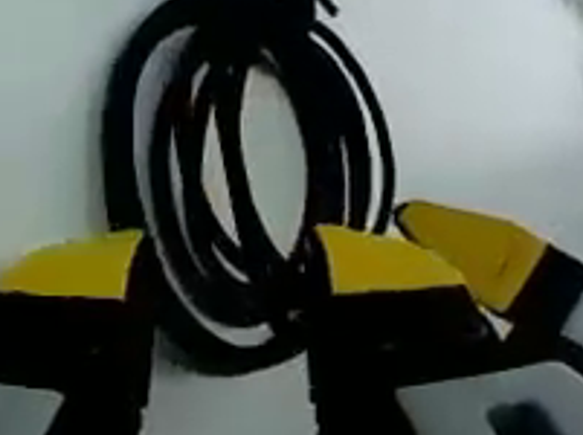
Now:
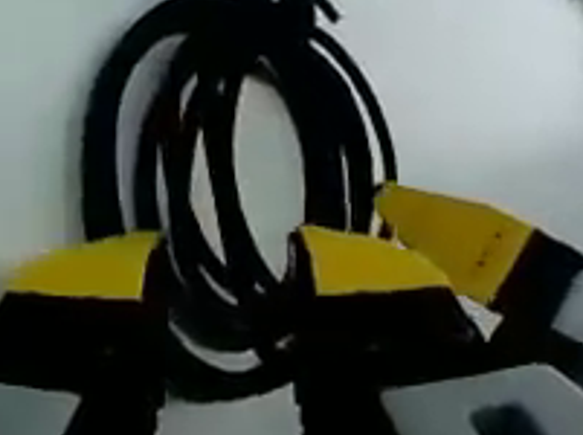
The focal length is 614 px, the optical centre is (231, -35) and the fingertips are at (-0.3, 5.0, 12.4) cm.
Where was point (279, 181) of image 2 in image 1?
[283, 165]
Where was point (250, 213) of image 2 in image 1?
[258, 197]
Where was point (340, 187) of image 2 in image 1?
[341, 176]
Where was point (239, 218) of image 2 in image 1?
[248, 202]
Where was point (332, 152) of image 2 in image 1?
[332, 143]
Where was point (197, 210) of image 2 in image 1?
[209, 194]
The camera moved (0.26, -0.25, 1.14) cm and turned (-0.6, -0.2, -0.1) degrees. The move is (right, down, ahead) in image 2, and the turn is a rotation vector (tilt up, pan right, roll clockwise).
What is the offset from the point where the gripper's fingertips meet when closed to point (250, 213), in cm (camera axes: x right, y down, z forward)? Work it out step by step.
In image 1: (258, 197)
Lens distortion: too large to triangulate
Estimated depth ≈ 16.3 cm
Right of the camera ≈ 0.6 cm
Down from the camera ≈ 7.0 cm
Offset = (right, down, depth) − fingertips = (0.6, 7.0, 16.3) − (-0.3, 5.0, 12.4) = (0.9, 2.0, 3.9) cm
If I closed now, would that point be between the fingertips? no
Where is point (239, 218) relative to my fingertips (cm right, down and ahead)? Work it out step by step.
In image 1: (248, 202)
Lens distortion: too large to triangulate
Estimated depth ≈ 13.7 cm
Right of the camera ≈ 0.2 cm
Down from the camera ≈ 6.0 cm
Offset = (right, down, depth) − fingertips = (0.2, 6.0, 13.7) − (-0.3, 5.0, 12.4) = (0.5, 1.0, 1.3) cm
If I closed now, would that point be between the fingertips? maybe
